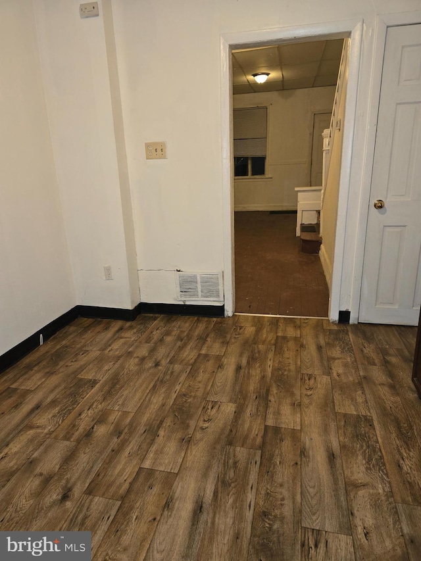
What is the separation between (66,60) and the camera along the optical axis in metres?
2.63

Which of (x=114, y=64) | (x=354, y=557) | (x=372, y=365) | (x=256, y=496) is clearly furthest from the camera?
(x=114, y=64)

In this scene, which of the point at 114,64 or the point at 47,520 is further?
the point at 114,64

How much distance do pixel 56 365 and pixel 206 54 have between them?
7.86 feet

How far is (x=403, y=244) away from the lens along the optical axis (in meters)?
2.63

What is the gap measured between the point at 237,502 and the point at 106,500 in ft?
1.65

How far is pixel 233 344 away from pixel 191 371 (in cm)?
46

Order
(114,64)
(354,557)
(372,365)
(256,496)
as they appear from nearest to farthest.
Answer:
1. (354,557)
2. (256,496)
3. (372,365)
4. (114,64)

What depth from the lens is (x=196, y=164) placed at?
278 centimetres

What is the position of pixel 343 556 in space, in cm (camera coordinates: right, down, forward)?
(43, 89, 116)

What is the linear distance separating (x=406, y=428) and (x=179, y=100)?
100 inches

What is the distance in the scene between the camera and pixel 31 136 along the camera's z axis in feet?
8.48

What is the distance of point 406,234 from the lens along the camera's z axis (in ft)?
8.54

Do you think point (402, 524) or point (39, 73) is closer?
point (402, 524)

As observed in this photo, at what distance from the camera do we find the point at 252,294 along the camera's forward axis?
3547 millimetres

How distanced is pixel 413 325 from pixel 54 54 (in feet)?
11.0

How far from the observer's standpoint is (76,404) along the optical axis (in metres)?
1.97

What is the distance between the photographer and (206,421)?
5.90ft

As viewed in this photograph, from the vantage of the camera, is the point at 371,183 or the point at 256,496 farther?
the point at 371,183

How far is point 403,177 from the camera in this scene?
2520 millimetres

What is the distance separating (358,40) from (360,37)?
0.07 feet

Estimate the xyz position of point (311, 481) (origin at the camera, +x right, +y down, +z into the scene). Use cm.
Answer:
(40, 80, 144)

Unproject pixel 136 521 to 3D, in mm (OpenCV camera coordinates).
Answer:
(-267, 869, 1297)
